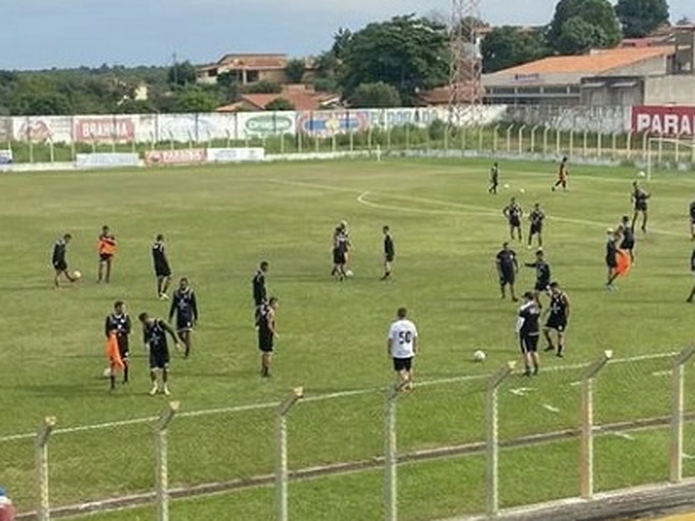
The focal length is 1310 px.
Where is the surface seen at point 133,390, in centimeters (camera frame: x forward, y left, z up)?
(2217, 365, -222)

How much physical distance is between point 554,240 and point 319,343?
18.5 meters

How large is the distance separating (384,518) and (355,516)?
29.3 inches

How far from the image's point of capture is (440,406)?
20383 mm

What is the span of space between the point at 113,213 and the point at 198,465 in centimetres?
3864

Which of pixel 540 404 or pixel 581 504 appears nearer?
pixel 581 504

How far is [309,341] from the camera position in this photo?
86.6 feet

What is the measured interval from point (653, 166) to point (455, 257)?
3916 cm

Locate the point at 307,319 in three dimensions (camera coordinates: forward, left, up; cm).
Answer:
(2898, 89, -130)

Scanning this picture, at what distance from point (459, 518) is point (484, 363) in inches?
384

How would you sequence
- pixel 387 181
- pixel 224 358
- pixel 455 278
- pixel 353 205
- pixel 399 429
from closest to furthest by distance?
pixel 399 429 < pixel 224 358 < pixel 455 278 < pixel 353 205 < pixel 387 181

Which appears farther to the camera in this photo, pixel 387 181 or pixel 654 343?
pixel 387 181

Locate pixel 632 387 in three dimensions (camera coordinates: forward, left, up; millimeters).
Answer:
(21742, -4690, -2092)

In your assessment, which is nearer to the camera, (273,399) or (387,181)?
(273,399)

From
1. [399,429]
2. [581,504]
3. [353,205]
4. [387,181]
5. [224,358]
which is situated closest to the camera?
[581,504]

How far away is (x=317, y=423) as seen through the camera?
1937 cm

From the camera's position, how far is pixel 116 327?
22023 millimetres

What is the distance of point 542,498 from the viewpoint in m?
15.9

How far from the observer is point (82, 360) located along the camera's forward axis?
24778 millimetres

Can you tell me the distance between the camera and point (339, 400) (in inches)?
832

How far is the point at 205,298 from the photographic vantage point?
1256 inches

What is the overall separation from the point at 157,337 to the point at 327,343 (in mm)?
5294

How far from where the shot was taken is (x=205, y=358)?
24777 millimetres
